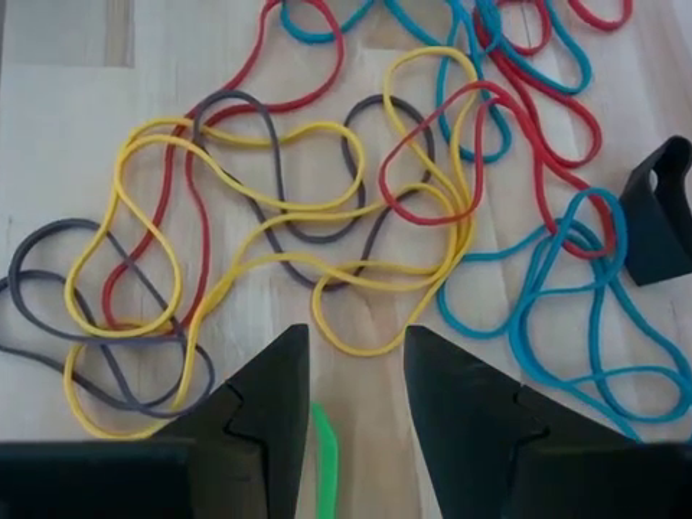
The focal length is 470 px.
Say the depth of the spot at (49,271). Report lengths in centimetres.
13.8 centimetres

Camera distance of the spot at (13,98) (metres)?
0.149 metres

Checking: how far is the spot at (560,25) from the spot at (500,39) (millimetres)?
35 millimetres

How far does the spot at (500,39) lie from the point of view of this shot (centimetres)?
20.1 centimetres

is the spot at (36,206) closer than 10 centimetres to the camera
No

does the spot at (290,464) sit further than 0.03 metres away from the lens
Yes

